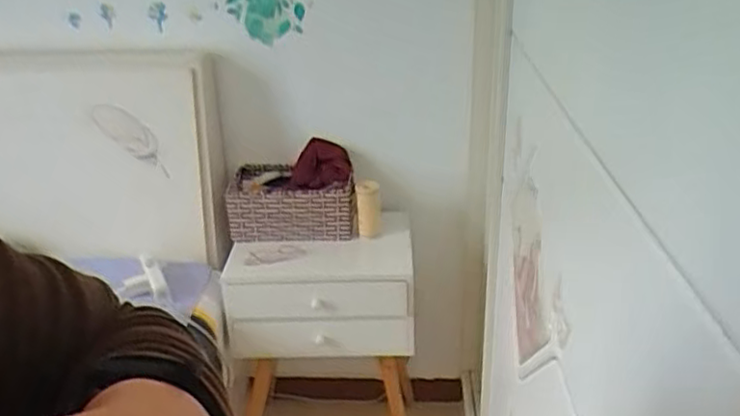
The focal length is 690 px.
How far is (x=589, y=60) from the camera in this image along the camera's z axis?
0.751 metres

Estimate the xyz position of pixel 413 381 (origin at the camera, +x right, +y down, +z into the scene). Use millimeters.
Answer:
(122, 482, 1909)

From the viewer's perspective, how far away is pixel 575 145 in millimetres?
676

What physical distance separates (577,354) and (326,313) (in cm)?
54.5

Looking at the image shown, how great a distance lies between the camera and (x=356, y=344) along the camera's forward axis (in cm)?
144.1

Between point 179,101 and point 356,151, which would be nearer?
point 179,101

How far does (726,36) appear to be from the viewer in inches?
26.82

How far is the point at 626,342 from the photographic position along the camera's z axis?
39.03 inches

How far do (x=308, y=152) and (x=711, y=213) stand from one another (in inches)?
32.15

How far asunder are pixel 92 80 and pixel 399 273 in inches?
29.43

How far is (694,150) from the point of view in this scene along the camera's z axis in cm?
99.9

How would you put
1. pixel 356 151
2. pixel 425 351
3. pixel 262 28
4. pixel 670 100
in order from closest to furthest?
1. pixel 670 100
2. pixel 262 28
3. pixel 356 151
4. pixel 425 351

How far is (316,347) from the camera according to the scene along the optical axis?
146.4cm

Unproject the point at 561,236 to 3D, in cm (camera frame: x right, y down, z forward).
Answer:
(24.8, 3.7, 89.3)

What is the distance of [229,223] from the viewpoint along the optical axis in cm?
148.0

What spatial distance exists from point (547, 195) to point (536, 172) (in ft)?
0.100

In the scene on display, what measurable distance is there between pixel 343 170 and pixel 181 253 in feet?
1.285

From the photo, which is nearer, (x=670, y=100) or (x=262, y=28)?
(x=670, y=100)

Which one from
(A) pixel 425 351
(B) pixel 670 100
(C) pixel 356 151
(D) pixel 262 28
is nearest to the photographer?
(B) pixel 670 100

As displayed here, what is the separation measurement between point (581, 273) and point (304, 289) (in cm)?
62.2

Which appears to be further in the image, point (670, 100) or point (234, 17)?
point (234, 17)

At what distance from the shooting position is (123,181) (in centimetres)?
145.6

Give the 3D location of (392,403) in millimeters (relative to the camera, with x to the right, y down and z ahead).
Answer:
(51, 444, 1558)
